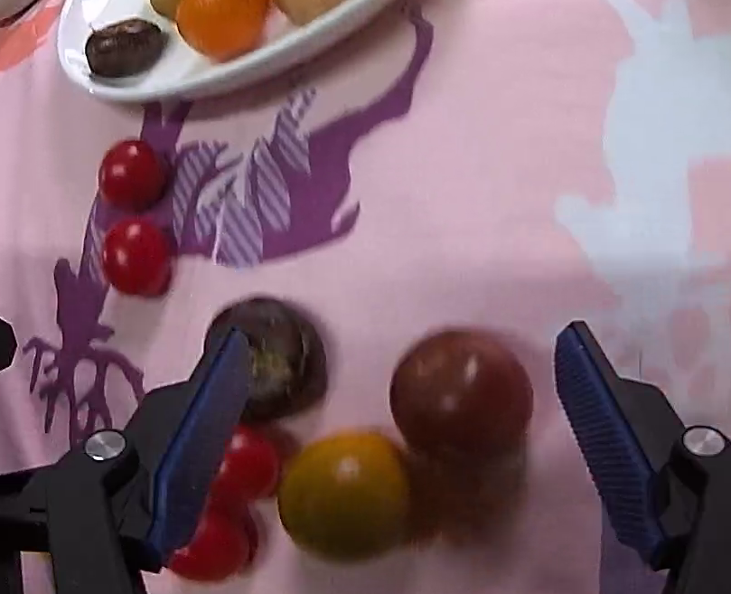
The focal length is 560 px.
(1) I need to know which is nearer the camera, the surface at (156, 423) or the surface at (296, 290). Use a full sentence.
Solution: Depth-wise, of the surface at (156, 423) and the surface at (296, 290), the nearer is the surface at (156, 423).
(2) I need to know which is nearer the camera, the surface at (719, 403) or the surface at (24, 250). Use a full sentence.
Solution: Depth-wise, of the surface at (719, 403) and the surface at (24, 250), the nearer is the surface at (719, 403).
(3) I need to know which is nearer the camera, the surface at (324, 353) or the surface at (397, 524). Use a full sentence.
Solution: Depth-wise, of the surface at (324, 353) and the surface at (397, 524), the nearer is the surface at (397, 524).
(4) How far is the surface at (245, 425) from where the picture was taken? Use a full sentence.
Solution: In camera coordinates, the surface at (245, 425) has a depth of 0.180 metres.
